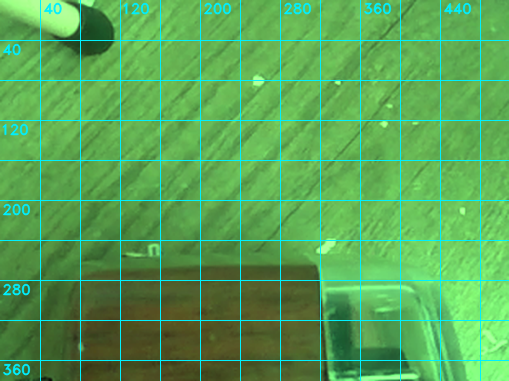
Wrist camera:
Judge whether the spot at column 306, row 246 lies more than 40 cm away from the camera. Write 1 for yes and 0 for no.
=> 0
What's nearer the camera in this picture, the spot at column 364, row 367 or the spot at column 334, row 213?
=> The spot at column 364, row 367.
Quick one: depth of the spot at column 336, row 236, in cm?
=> 26.6 cm.
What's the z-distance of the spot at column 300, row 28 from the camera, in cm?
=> 29.0 cm.
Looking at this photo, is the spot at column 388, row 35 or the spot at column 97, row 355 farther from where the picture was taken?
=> The spot at column 388, row 35.
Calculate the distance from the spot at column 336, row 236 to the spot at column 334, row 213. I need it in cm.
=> 1.0 cm.
